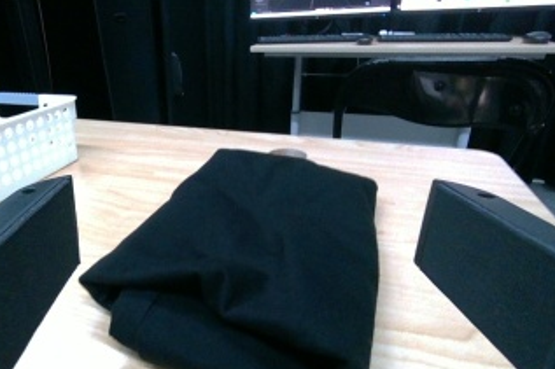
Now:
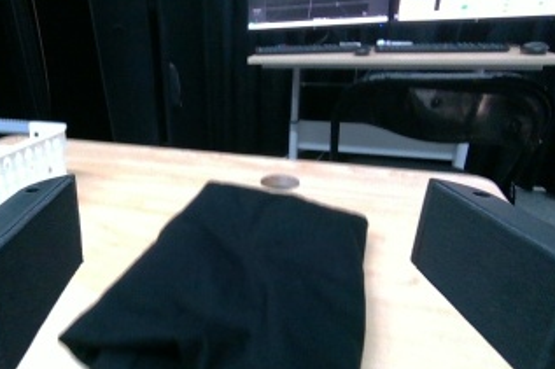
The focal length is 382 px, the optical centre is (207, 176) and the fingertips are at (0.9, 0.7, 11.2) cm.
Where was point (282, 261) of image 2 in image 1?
[296, 216]
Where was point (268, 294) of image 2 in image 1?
[284, 244]
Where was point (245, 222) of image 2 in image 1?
[258, 183]
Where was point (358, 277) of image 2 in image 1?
[370, 230]
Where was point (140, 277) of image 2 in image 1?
[158, 226]
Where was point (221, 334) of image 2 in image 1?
[241, 272]
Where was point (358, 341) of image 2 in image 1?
[373, 286]
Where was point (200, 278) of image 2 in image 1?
[216, 228]
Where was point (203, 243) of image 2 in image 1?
[218, 200]
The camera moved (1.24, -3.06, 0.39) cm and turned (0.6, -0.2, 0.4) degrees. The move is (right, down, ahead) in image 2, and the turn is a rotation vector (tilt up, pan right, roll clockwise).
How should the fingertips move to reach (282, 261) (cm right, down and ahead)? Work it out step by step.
Match in image 1: (296, 216)
Lens distortion: small
Corrected for the turn = (296, 216) rotated by (-0.6, 0.2, -0.4) degrees = (298, 219)
Shift in y = 219 - 261 = -42 px
Pixels from centre = 219 - 176 = 43 px
Depth = (focal length · move down - pixels from centre · move ahead) / shift = (382 · (-3.06) - 43 · 0.39) / (-42) = (-1168.92 - 16.77) / (-42) = -1185.69 / (-42) = 28.2 cm
Right of the camera = (x - centre x) · depth / focal length = (282 - 207) · 28.2 / 382 = 5.5 cm
Down from the camera = (y - centre y) · depth / focal length = (261 - 176) · 28.2 / 382 = 6.3 cm
From the fingertips = (right, down, depth) - fingertips = (5.5, 6.3, 28.2) - (0.9, 0.7, 11.2) = (4.6, 5.6, 17.0) cm
Is that point where the fingertips would close? no
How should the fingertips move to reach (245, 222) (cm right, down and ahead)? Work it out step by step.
Match in image 1: (258, 183)
Lens distortion: small
Corrected for the turn = (258, 183) rotated by (-0.6, 0.2, -0.4) degrees = (259, 187)
Shift in y = 187 - 222 = -35 px
Pixels from centre = 187 - 176 = 11 px
Depth = (focal length · move down - pixels from centre · move ahead) / shift = (382 · (-3.06) - 11 · 0.39) / (-35) = (-1168.92 - 4.29) / (-35) = -1173.21 / (-35) = 33.5 cm
Right of the camera = (x - centre x) · depth / focal length = (245 - 207) · 33.5 / 382 = 3.3 cm
Down from the camera = (y - centre y) · depth / focal length = (222 - 176) · 33.5 / 382 = 4.0 cm
From the fingertips = (right, down, depth) - fingertips = (3.3, 4.0, 33.5) - (0.9, 0.7, 11.2) = (2.4, 3.3, 22.3) cm
Is that point where the fingertips would close? no
